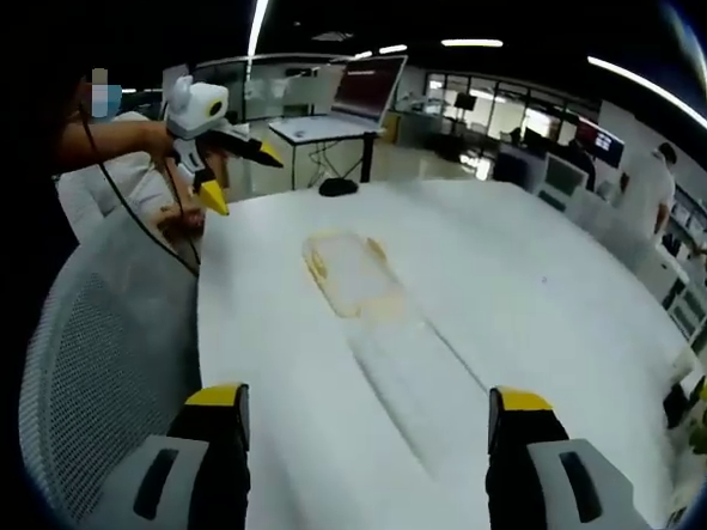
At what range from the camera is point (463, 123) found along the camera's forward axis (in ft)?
13.988

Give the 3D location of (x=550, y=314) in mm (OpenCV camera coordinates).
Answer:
(335, 79, 329)

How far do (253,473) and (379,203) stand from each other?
56.2 cm

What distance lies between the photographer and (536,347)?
27.7 cm

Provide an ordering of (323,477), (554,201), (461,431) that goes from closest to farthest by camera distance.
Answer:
(323,477)
(461,431)
(554,201)

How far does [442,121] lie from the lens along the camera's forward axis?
14.428ft

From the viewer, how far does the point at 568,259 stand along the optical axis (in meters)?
0.485

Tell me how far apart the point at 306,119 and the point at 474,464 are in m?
0.990

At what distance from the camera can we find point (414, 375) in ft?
0.823

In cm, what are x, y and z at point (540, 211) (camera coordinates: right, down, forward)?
(68.3, -20.9, 73.5)

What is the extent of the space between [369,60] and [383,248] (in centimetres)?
67.7

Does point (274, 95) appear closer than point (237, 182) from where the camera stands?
No

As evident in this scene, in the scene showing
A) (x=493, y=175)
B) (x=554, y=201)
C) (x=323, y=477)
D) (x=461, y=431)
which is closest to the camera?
(x=323, y=477)

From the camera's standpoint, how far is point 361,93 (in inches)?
26.39

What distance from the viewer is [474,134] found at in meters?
4.249

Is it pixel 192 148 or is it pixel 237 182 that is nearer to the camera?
pixel 192 148

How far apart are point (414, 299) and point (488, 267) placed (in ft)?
0.606

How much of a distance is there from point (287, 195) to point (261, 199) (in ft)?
0.217

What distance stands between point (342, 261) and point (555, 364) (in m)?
0.363

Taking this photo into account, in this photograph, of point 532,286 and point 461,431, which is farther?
point 532,286

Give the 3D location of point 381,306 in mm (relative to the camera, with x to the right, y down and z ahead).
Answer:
(36, 55, 327)

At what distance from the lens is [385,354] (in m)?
0.270

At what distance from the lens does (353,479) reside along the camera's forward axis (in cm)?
16.2
